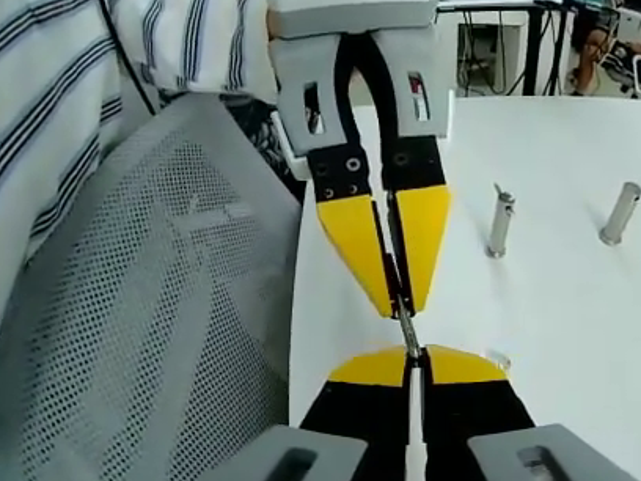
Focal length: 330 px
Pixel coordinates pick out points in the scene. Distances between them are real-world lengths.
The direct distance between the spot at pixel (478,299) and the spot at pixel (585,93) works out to 225 cm.
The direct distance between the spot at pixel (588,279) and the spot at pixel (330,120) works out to 25 cm.
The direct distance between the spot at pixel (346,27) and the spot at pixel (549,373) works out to 25 cm.
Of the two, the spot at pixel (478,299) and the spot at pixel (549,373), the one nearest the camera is the spot at pixel (549,373).
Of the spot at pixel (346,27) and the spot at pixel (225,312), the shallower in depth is the spot at pixel (346,27).
